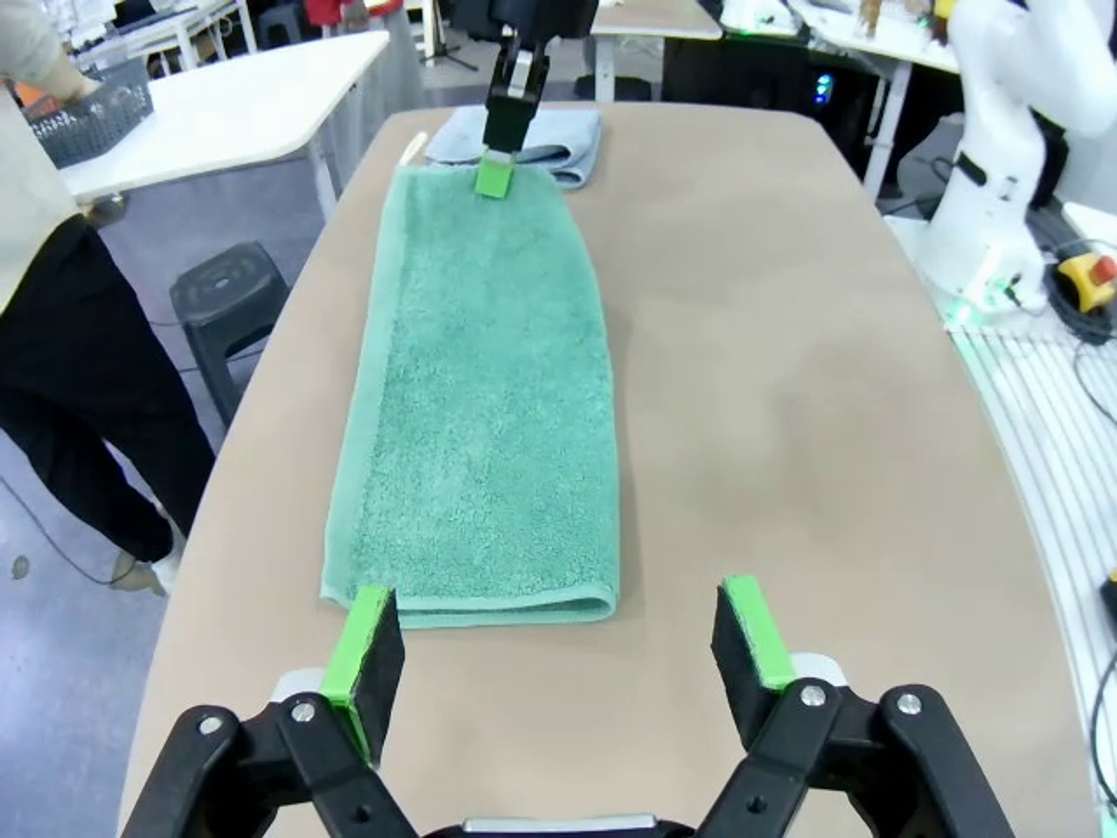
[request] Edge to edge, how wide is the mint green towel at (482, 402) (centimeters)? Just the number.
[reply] 18.6
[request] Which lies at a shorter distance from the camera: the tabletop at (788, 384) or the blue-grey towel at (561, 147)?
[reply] tabletop
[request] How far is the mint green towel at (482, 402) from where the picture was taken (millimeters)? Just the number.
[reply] 440
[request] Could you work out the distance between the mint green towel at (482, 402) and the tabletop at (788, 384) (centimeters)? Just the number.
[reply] 22.6
